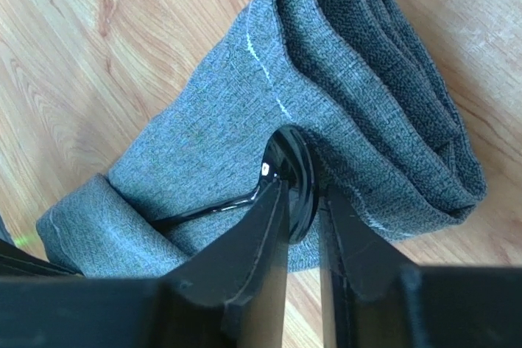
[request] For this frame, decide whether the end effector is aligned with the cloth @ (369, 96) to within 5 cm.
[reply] Yes
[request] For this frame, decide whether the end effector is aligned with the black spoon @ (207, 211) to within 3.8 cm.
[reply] No
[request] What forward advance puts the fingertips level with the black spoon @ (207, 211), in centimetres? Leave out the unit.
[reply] 2.8
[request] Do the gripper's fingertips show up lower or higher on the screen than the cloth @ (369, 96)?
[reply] Lower
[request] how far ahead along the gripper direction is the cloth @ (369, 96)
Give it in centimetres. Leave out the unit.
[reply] 1.3
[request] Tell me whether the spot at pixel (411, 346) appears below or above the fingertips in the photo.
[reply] Below
